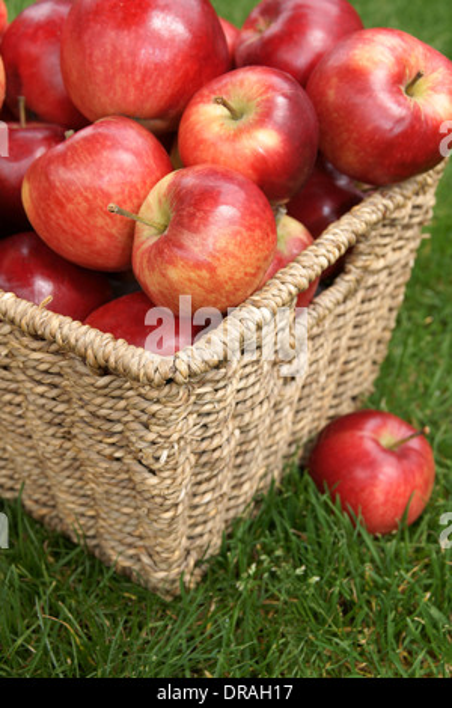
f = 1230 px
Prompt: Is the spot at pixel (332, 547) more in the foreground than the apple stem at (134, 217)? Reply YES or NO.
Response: NO

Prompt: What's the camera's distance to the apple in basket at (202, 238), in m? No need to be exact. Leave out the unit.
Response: 0.58

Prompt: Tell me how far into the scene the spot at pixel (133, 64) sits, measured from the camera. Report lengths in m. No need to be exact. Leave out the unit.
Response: 0.63

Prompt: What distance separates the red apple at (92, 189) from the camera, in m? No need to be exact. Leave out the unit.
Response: 0.60

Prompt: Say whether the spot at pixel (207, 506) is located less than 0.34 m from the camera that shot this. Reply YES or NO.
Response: NO

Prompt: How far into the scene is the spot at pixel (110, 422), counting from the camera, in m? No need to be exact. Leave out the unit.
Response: 0.59

